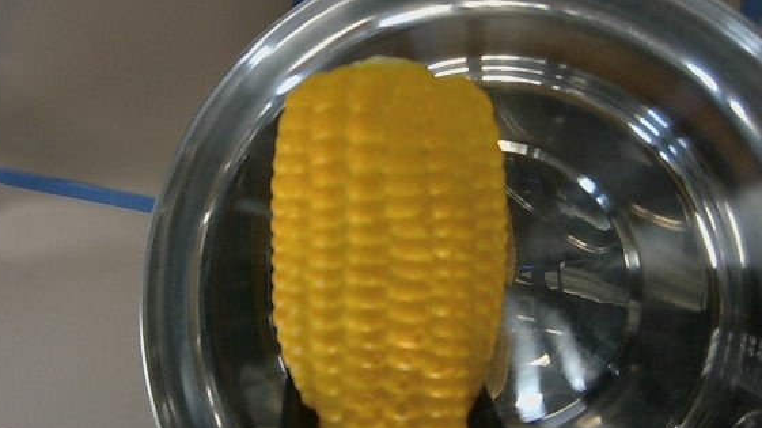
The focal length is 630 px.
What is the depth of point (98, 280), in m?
0.401
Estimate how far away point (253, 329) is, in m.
0.270
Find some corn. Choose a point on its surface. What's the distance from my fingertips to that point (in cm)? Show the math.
Where the fingertips would meet: pixel (379, 400), depth ≈ 16.0 cm
Corn: pixel (389, 226), depth ≈ 13.1 cm
Ahead = object depth - fingertip depth = 13.1 - 16.0 = -2.9 cm
Right of the fingertips ≈ 0.0 cm
Down from the fingertips ≈ -4.7 cm
Distance = sqrt(ahead^2 + right^2 + down^2) = sqrt((-2.9)^2 + 0.0^2 + (-4.7)^2) = 5.5 cm
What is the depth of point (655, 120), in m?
0.245
